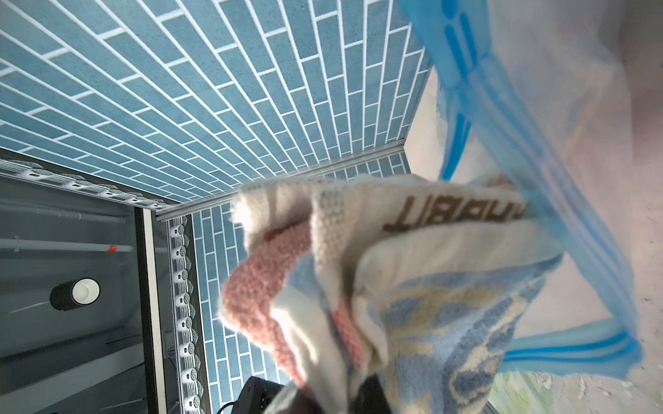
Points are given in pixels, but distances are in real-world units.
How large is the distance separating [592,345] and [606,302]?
0.062 metres

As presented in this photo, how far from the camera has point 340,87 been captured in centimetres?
51.1

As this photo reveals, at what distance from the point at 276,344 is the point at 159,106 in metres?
0.532

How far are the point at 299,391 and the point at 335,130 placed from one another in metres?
0.658

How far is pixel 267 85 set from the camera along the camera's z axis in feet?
1.501

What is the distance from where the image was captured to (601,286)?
23.4 cm

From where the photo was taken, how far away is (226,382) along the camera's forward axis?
30.50 inches

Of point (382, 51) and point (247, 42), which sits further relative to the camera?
point (382, 51)

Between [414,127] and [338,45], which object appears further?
[414,127]

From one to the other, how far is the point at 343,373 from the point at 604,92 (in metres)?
0.292

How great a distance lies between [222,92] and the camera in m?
0.445

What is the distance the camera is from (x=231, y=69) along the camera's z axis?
0.405 meters

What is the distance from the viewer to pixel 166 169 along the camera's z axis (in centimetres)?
63.8

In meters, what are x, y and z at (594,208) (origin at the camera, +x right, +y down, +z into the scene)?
(0.250, -0.006, 0.223)

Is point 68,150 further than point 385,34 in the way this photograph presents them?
Yes

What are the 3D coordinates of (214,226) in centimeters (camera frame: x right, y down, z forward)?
(-45.0, 4.3, 86.9)

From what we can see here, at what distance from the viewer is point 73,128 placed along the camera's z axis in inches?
17.20

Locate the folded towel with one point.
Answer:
(394,268)
